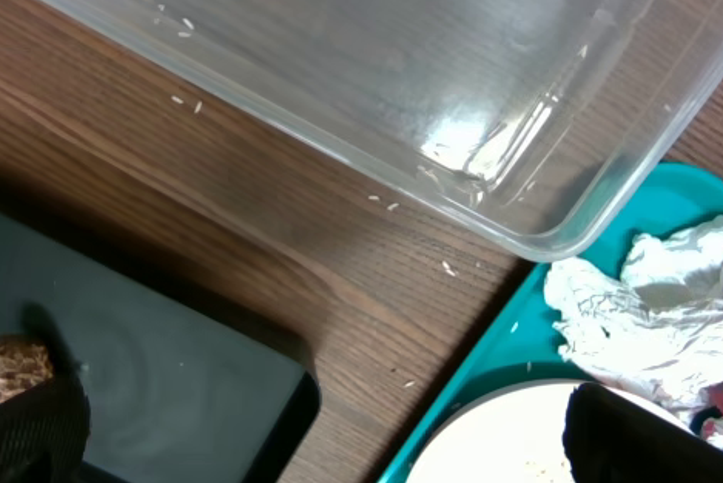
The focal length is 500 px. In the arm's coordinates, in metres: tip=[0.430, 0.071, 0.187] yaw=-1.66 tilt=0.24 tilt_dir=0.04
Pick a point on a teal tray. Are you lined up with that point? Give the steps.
Teal tray: pixel (685, 195)
Going straight down, the gripper lands at: (338, 212)
Gap right in the picture ≈ 0.185 m
Gap up in the picture ≈ 0.016 m
Picture right, in the arm's axes = (cos(yaw), sin(yaw)) = (cos(-1.66), sin(-1.66)) = (-0.089, -0.996)
Picture up, in the arm's axes = (-sin(yaw), cos(yaw)) = (0.996, -0.089)
Move = gap right · picture right + gap up · picture up = 0.185 · (-0.089, -0.996) + 0.016 · (0.996, -0.089) = (-0.001, -0.186) m
Goal = tip + move = (0.430, 0.071) + (-0.001, -0.186) = (0.429, -0.115) m
Distance to move = √((-0.001)² + (-0.186)²) = 0.186 m
Lined up (within 0.02 m)? 0.186 ≥ 0.02, so no
